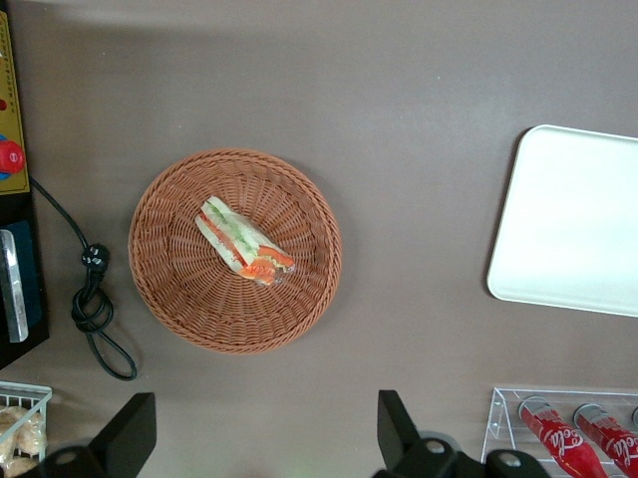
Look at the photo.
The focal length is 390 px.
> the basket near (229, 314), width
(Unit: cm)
approximately 28.9 cm
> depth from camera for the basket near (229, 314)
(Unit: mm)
approximately 568 mm
